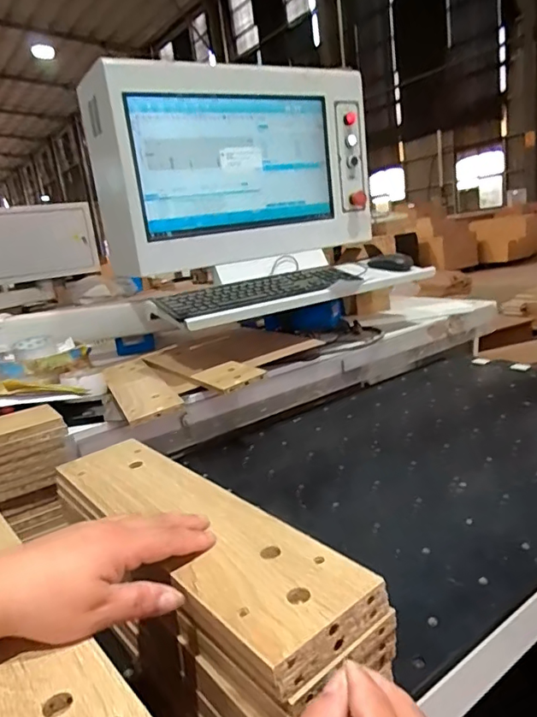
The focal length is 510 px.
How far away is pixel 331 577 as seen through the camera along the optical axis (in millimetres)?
331

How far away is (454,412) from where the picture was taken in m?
0.972

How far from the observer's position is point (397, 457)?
0.829 meters

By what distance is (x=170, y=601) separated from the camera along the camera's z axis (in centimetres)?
32.7

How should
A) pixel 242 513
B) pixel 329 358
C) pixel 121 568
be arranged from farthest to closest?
pixel 329 358 > pixel 242 513 > pixel 121 568

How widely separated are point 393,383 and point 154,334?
0.568 m

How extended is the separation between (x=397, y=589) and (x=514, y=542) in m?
0.163

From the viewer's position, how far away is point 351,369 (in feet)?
3.656

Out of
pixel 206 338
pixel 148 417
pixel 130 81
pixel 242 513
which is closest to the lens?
pixel 242 513

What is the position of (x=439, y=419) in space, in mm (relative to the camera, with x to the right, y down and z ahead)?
(316, 113, 950)

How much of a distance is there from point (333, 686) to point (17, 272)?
2778 mm

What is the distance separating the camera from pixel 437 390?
3.604ft

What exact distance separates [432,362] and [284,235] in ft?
1.619

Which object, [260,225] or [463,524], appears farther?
[260,225]

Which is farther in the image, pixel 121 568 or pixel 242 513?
pixel 242 513

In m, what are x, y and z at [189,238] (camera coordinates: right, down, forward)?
(-0.163, -0.248, 1.062)

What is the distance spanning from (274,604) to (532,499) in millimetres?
496

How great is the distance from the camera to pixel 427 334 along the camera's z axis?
1.227 metres

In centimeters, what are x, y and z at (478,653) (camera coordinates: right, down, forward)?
(19.3, 27.1, 47.3)

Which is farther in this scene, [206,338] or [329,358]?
[206,338]

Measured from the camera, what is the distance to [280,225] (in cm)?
116.5

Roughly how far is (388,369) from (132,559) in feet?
3.225

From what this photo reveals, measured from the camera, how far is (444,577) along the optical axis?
539 millimetres
